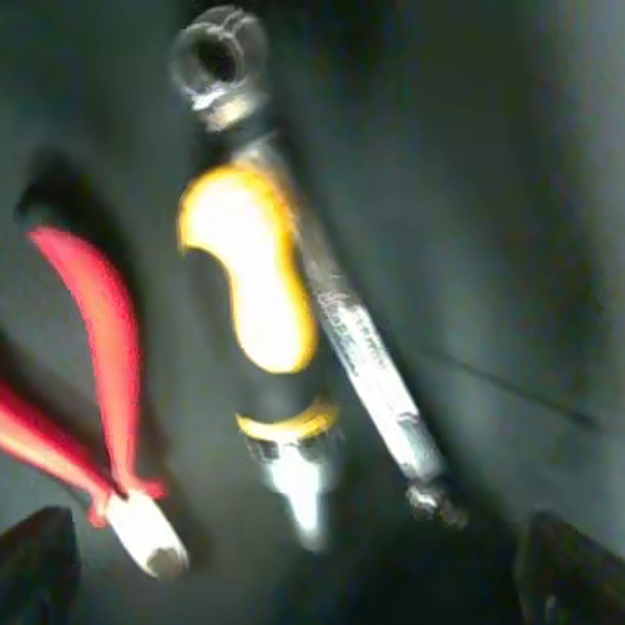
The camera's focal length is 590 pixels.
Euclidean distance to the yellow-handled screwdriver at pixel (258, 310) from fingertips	6.0 cm
